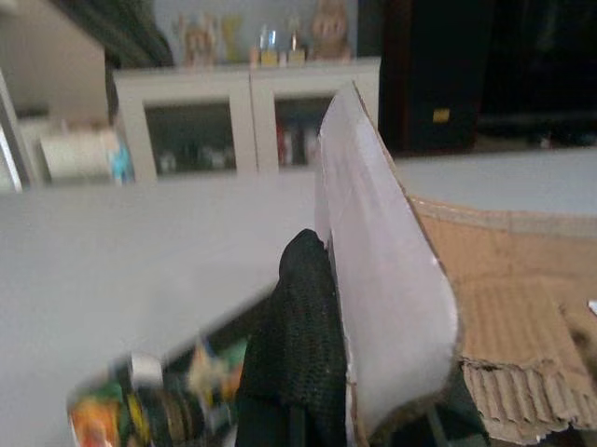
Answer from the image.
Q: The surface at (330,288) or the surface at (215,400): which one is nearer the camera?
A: The surface at (330,288)
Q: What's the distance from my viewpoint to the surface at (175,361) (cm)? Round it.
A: 17 cm
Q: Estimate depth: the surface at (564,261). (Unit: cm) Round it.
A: 21 cm
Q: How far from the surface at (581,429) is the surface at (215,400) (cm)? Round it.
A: 14 cm
